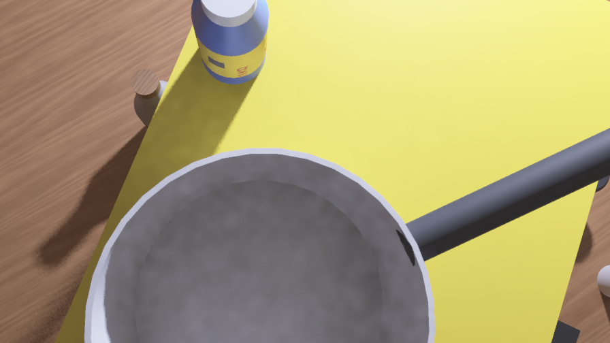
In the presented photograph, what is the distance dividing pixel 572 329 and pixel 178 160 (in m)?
0.69

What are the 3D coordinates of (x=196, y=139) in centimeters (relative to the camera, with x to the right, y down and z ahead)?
(-7.3, -2.1, 38.2)

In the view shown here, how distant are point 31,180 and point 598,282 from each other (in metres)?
0.87

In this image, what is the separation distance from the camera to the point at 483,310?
384 millimetres

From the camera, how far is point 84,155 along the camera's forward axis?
84.1 cm

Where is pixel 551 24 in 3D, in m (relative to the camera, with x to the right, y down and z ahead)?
(0.180, -0.108, 0.418)

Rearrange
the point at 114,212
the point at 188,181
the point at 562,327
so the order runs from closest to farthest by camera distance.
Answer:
the point at 188,181 < the point at 114,212 < the point at 562,327

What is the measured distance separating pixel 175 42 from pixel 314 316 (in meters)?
0.62

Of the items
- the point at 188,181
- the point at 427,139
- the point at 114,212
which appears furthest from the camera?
the point at 427,139

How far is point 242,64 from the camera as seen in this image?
0.35m

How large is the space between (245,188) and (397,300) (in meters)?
0.12

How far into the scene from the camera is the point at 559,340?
82.1 cm

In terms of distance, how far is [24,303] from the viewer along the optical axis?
805 mm

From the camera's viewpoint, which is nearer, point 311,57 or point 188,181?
point 188,181

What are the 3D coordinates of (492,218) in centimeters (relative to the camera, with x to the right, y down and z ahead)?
(9.5, 2.4, 28.9)

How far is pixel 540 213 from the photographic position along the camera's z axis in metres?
0.40

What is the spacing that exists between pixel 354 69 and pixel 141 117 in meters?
0.39

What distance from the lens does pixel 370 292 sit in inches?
14.75

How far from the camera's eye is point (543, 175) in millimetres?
288

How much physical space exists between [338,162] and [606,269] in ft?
2.20

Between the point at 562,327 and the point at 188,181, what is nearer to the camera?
the point at 188,181

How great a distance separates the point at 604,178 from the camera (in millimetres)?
782
